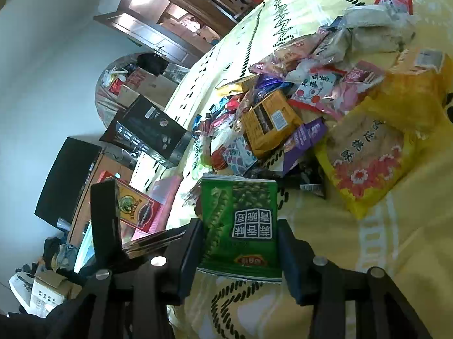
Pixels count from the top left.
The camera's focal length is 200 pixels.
**Question:** Across the image, toward the dark television, which way does the green packet need to go? Left or right?
1) right
2) left
**Answer:** 2)

**Question:** Would a finger opening of 2 cm be too small for the green packet?
1) No
2) Yes
**Answer:** 2)

**Question:** Does the dark television have to move farther from or closer to the camera to get to the green packet?
1) closer
2) farther
**Answer:** 1)

